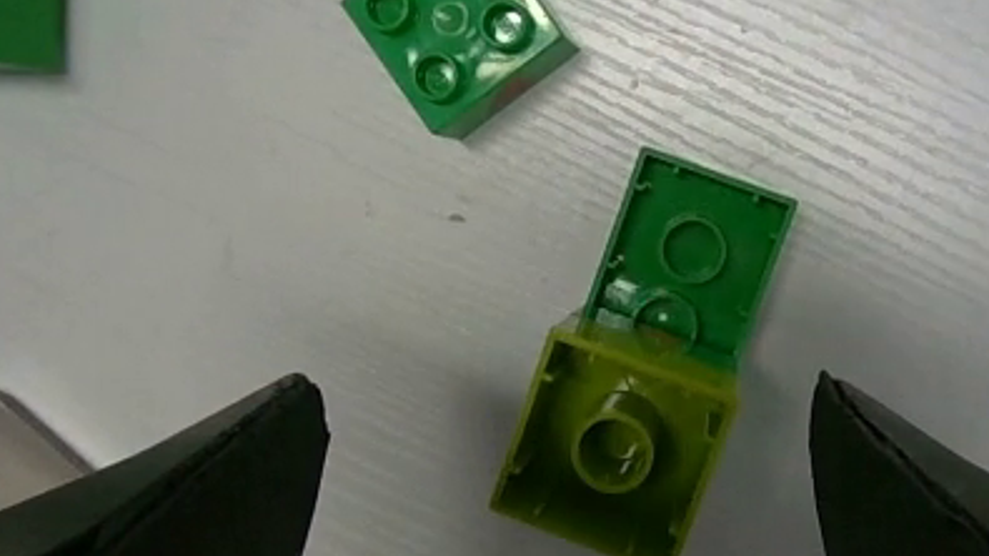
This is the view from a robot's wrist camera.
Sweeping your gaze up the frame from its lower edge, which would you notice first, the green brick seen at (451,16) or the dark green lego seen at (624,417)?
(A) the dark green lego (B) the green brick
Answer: (A) the dark green lego
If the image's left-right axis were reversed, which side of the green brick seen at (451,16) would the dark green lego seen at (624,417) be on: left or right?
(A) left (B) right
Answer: (A) left
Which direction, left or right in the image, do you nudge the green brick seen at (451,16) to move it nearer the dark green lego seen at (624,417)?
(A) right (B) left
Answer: (A) right
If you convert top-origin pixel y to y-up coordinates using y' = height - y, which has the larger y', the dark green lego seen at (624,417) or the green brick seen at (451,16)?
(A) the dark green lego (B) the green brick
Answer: (B) the green brick
